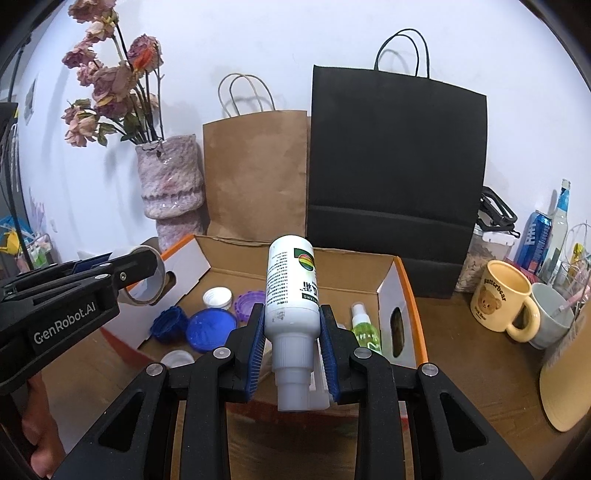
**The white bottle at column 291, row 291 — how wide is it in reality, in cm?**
I'd put it at 2.5 cm.

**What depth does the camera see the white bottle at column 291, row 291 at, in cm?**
I'd say 10.6 cm.

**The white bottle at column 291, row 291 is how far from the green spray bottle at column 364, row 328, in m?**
0.159 m

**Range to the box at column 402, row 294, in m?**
About 0.232 m from the camera.

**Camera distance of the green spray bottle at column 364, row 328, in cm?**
It's roughly 22.8 cm from the lens.

